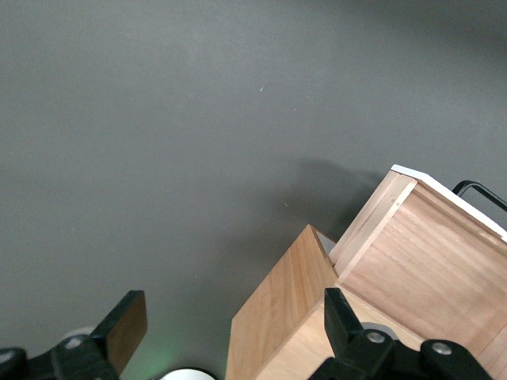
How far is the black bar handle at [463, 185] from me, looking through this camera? Around 0.392 m.
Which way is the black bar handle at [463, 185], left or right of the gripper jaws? Right.
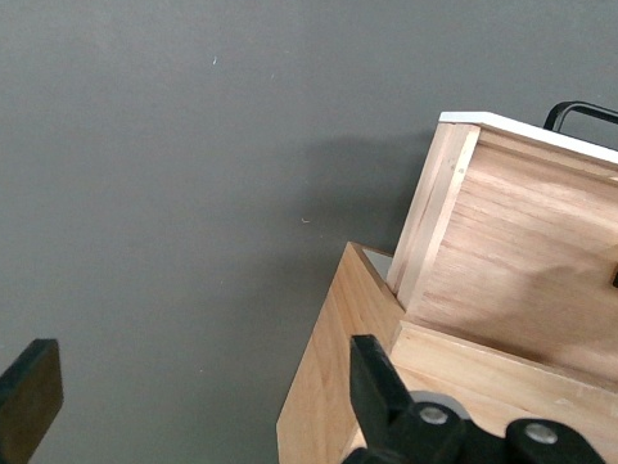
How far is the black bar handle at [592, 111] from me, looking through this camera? Around 0.392 m.
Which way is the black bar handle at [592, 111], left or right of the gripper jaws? Right.
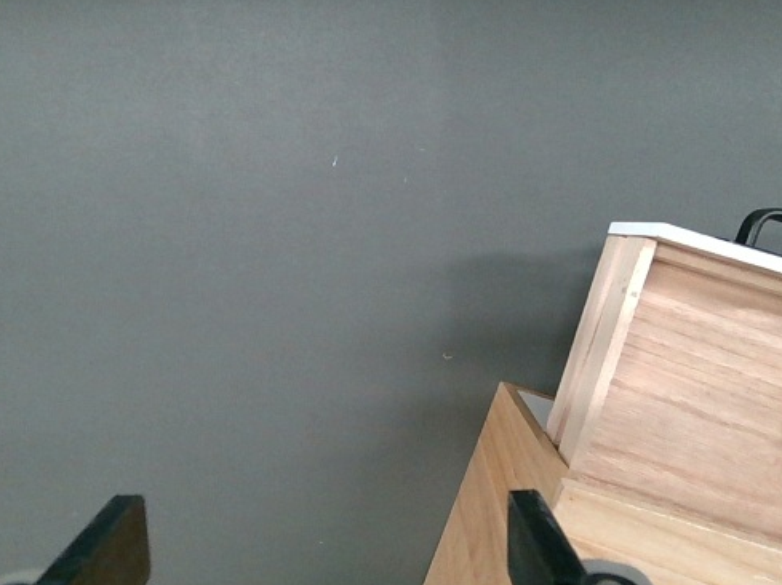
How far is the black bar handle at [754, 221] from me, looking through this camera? Around 0.411 m.
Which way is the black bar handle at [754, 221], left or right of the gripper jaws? Right.
